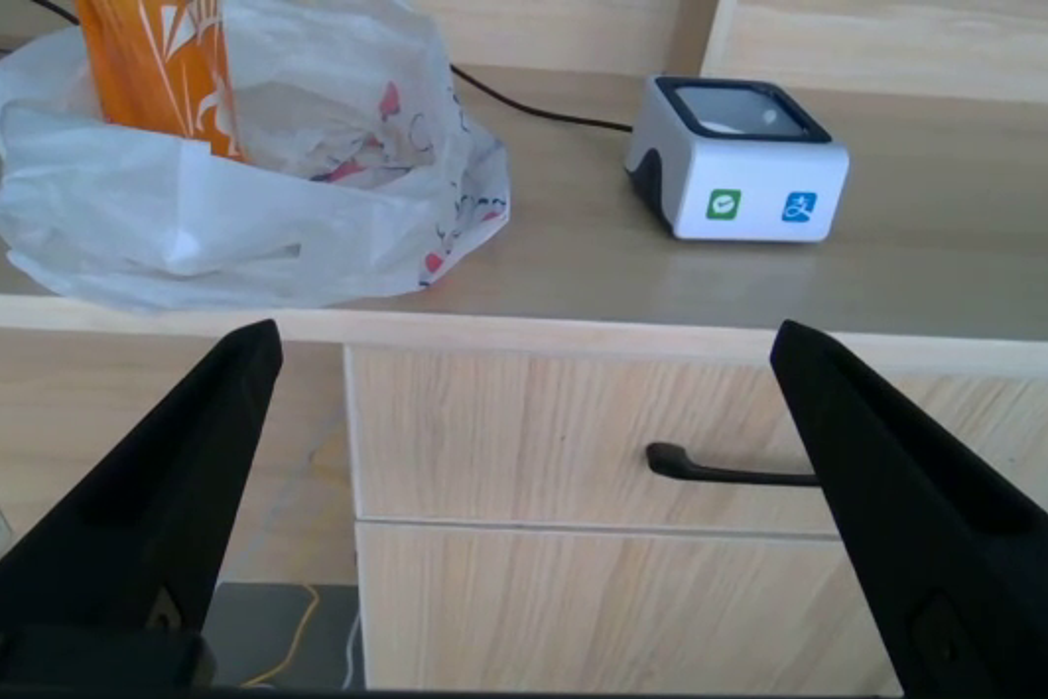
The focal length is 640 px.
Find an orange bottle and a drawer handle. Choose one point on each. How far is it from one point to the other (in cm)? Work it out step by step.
Orange bottle: at (154, 38), depth: about 27.4 cm
Drawer handle: at (670, 463), depth: about 33.9 cm
Offset in the image plane: about 30.9 cm
Depth offset = 33.9 - 27.4 = 6.5 cm
Distance = sqrt(offset in the image plane^2 + depth offset^2) = sqrt(30.9^2 + 6.5^2) = 31.6 cm
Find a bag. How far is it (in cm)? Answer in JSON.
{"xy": [150, 225], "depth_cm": 24.0}
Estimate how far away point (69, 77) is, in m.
0.289
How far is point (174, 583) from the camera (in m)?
0.082
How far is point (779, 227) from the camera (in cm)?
36.4
